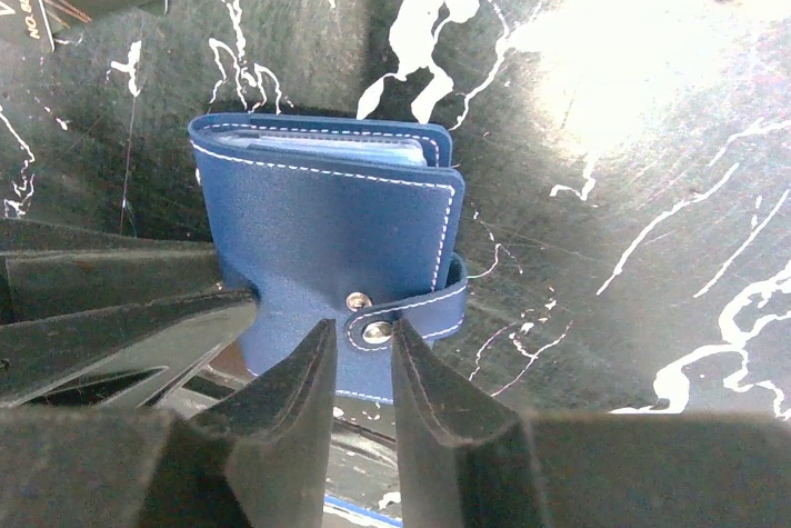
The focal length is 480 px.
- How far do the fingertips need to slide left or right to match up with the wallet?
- 7 mm left
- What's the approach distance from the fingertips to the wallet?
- 17 mm
